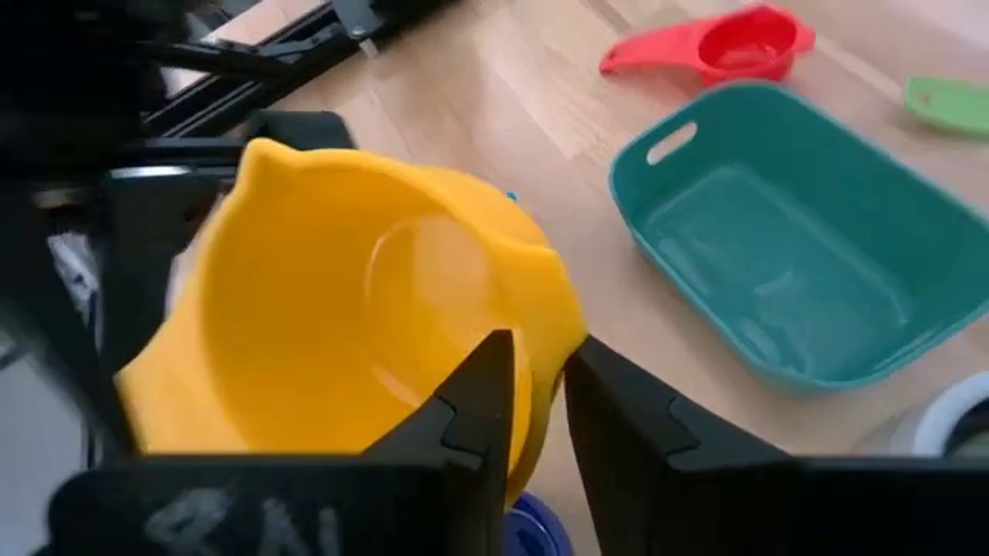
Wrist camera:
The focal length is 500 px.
Q1. Looking down the gripper's axis, how far ahead of the tips is the yellow measuring cup? Answer in inches.
A1. The yellow measuring cup is 1.3 inches ahead.

Q2. Is the yellow measuring cup left or right of the robot hand?
A2. Confirmed: left.

Q3. how far up or down should you move the gripper, in its own frame, to line up on the yellow measuring cup? Answer in inches.
A3. 0.5 inches up in the tool frame.

